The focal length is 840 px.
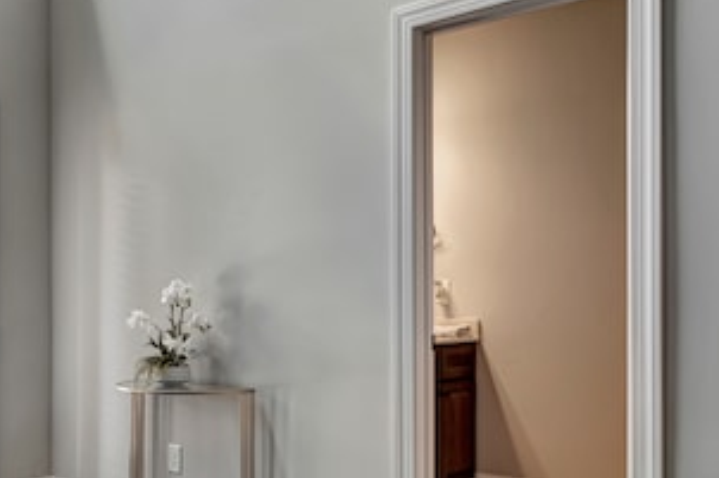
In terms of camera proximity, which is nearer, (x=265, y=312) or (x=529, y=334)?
(x=265, y=312)

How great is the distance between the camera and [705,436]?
103 inches

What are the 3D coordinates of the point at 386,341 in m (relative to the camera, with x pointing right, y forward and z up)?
(0.10, 3.23, -0.39)

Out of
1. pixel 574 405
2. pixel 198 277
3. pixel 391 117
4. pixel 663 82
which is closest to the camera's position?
pixel 663 82

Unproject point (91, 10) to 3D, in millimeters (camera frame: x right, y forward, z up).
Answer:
(-1440, 4419, 1233)

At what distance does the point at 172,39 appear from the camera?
4020 millimetres

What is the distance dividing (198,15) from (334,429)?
79.0 inches

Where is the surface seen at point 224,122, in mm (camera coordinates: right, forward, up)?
(-613, 3784, 527)

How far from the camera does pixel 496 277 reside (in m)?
5.04

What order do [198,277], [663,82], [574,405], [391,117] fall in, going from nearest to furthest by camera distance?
[663,82]
[391,117]
[198,277]
[574,405]

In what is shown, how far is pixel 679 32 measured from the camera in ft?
8.99

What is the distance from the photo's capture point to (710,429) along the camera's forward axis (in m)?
2.61

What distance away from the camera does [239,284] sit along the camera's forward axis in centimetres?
369

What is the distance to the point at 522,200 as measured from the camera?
16.3 feet

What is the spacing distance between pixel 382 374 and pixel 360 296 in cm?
32

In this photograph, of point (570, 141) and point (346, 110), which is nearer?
point (346, 110)

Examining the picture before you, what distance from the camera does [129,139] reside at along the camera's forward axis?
419 centimetres

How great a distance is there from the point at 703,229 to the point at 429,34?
1.22m

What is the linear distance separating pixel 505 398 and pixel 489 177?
128 centimetres

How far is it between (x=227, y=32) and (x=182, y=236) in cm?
96

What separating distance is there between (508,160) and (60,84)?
8.44ft

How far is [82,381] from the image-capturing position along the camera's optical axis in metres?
4.34

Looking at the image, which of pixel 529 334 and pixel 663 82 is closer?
pixel 663 82
